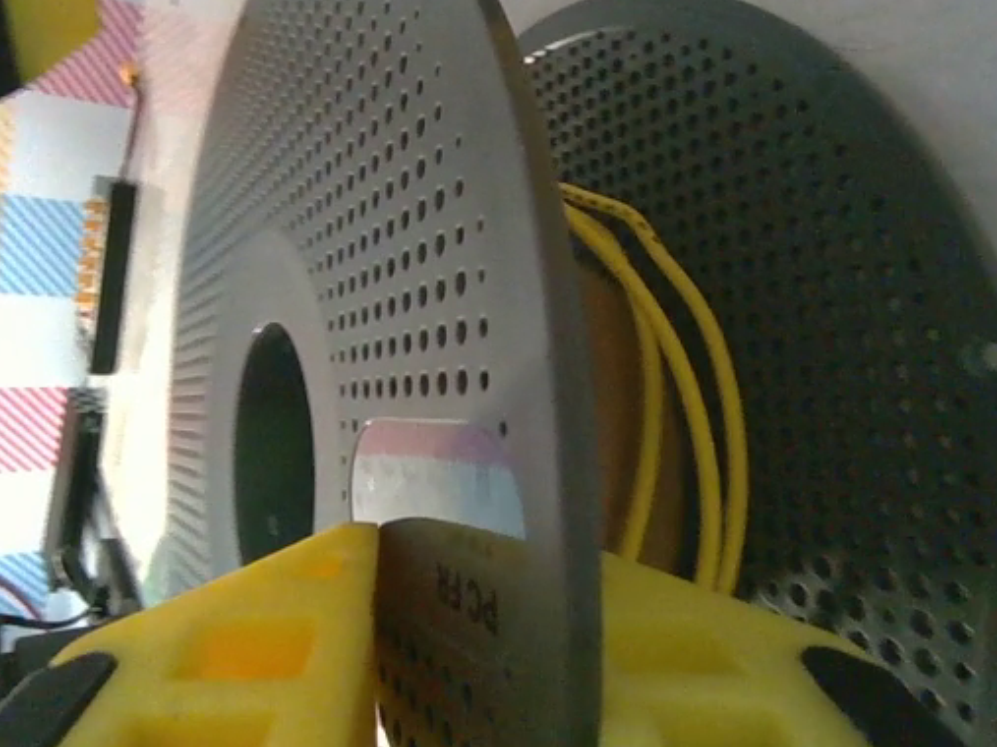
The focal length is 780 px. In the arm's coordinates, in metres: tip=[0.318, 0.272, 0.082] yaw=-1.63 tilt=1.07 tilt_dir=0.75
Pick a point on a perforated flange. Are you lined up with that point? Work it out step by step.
Perforated flange: pixel (903, 514)
Spot straight below the gripper: (741, 531)
Offset right in the picture ≈ 0.024 m
Offset up in the picture ≈ 0.004 m
Picture right, in the arm's axes = (cos(yaw), sin(yaw)) = (cos(-1.63), sin(-1.63)) = (-0.059, -0.998)
Picture up, in the arm's axes = (-sin(yaw), cos(yaw)) = (0.998, -0.059)
Move = offset right × picture right + offset up × picture up = 0.024 × (-0.059, -0.998) + 0.004 × (0.998, -0.059) = (0.003, -0.024) m
Goal = tip + move = (0.318, 0.272) + (0.003, -0.024) = (0.321, 0.248) m
Length of the move = √(0.003² + (-0.024)²) = 0.024 m
Lined up (within 0.02 m)? 0.024 ≥ 0.02, so no
